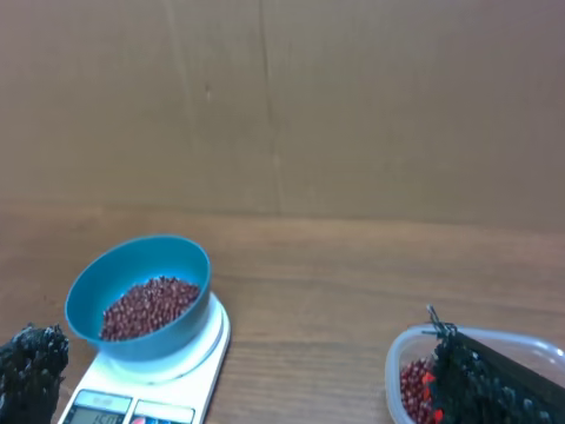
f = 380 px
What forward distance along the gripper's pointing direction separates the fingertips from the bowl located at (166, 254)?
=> Around 36.8 centimeters.
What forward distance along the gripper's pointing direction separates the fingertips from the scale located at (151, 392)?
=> Around 21.8 centimeters.
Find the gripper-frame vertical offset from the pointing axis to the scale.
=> Down 27.7 centimeters.
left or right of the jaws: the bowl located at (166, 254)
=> Left.
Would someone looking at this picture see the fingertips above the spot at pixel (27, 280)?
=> No.
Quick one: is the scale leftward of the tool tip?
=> Yes.
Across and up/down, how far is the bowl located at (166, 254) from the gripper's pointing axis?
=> Left 11.9 centimeters, then down 19.6 centimeters.
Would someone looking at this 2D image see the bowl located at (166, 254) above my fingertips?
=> Yes.
